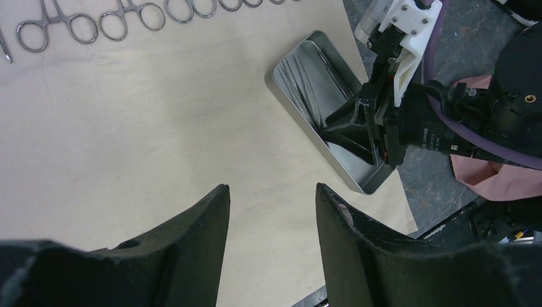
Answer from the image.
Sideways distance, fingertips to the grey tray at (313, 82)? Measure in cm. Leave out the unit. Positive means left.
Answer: -5.1
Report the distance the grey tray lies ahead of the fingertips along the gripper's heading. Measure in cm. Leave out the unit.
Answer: 20.9
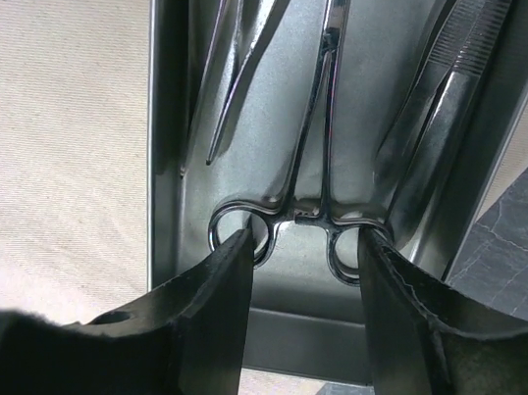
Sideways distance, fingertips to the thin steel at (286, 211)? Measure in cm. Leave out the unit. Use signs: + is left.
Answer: +0.6
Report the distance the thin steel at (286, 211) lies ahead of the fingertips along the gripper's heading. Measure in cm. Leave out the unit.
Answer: 0.6
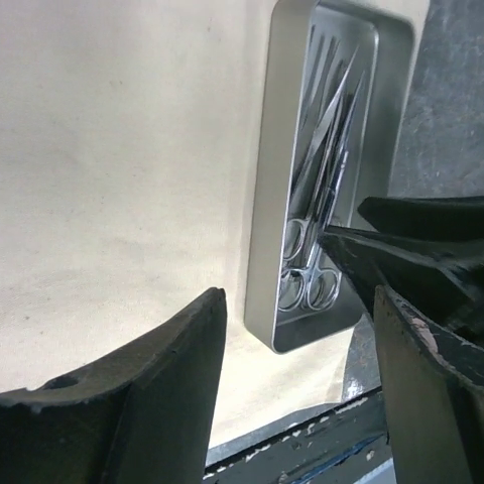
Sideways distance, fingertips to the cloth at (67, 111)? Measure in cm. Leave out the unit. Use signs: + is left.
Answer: +9.1
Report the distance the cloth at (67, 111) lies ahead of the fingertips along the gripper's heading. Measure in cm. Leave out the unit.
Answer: 6.9
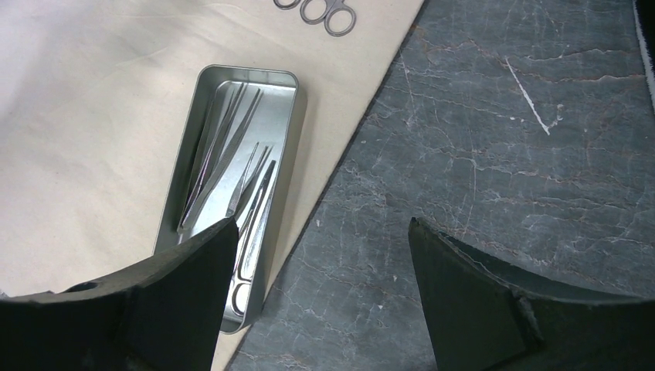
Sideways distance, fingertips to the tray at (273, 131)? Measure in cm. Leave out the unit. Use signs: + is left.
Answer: +4.3
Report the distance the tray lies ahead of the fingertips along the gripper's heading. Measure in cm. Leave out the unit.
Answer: 13.4
